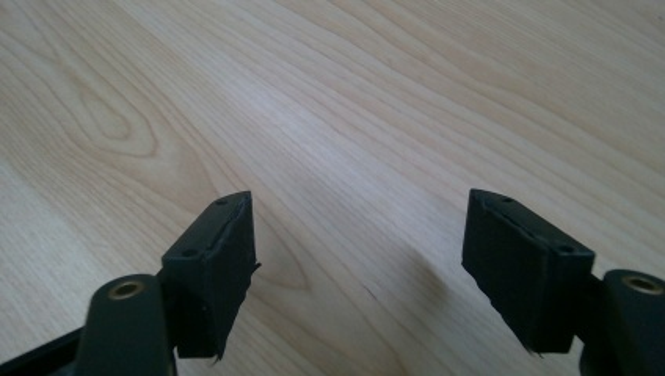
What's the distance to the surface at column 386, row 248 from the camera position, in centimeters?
12.3 centimeters, roughly.
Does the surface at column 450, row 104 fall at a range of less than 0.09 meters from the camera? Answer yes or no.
no
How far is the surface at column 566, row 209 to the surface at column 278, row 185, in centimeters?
Roughly 11.5 centimeters in a straight line.
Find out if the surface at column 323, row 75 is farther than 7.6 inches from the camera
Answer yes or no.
no
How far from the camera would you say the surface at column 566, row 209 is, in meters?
That's 0.136 meters.
